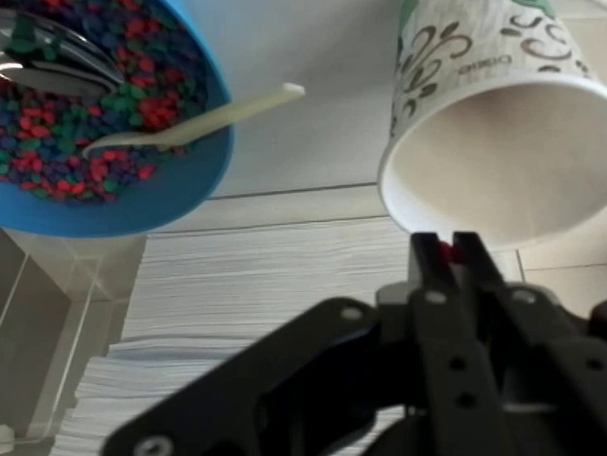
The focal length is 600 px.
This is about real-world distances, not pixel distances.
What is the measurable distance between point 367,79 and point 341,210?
102 millimetres

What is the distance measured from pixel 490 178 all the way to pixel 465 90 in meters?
0.08

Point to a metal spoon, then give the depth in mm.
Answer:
[29,55], 261 mm

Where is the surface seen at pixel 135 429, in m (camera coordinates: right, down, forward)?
(-0.025, 0.030, 0.090)

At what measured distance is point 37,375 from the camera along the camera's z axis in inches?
17.39

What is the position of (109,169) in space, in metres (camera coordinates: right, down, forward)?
(-0.097, -0.030, 0.306)

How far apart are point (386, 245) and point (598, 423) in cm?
29.0

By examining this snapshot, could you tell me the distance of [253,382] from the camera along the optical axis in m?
0.10

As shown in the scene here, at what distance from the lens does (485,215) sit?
243 millimetres

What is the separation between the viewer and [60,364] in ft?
1.52

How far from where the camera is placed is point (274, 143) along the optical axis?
35.1cm

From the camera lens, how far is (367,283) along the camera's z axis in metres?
0.36

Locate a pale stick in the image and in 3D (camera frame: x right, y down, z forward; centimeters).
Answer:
[232, 115], at (-2.7, -4.4, 23.4)

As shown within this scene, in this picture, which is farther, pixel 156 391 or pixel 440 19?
pixel 156 391

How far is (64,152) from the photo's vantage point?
0.30 m

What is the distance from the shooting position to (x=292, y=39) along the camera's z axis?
0.968 feet

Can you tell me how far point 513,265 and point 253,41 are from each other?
184 mm

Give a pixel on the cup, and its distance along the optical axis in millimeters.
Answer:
[494, 43], 192 millimeters

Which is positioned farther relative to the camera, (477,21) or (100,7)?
(100,7)

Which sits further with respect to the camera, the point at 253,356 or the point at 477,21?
the point at 477,21
